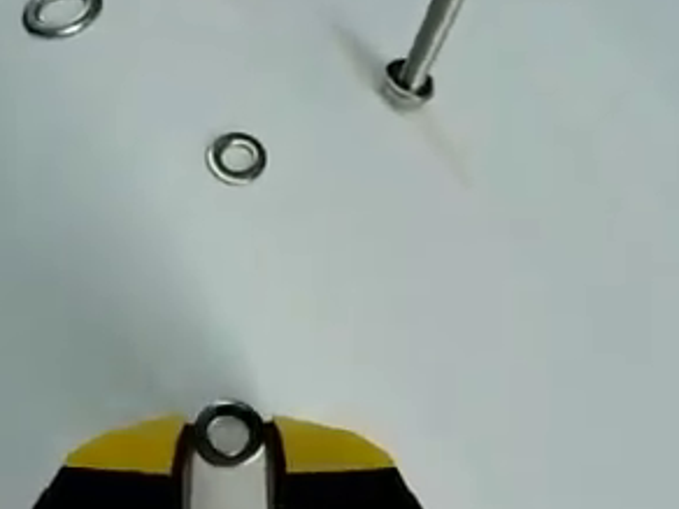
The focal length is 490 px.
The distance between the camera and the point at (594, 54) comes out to 232mm.
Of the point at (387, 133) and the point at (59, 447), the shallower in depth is the point at (59, 447).
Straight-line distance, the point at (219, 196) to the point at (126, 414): 73mm.
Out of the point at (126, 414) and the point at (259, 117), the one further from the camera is the point at (259, 117).
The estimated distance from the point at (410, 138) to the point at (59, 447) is 154mm.
